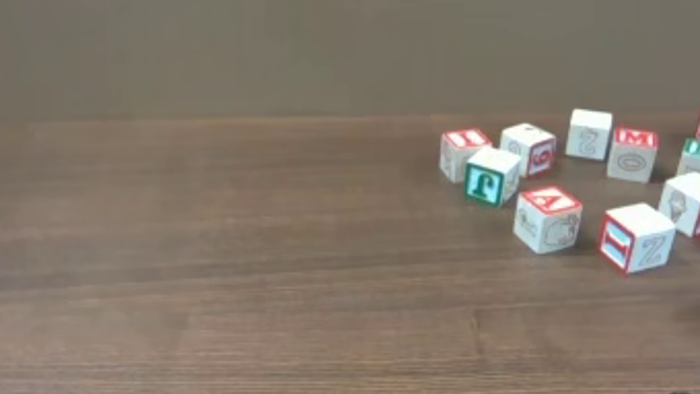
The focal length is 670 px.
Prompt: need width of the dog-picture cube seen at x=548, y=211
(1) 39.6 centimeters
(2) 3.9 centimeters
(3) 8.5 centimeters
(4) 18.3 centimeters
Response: (2) 3.9 centimeters

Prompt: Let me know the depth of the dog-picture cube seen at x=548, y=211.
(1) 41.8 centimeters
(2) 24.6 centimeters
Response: (1) 41.8 centimeters

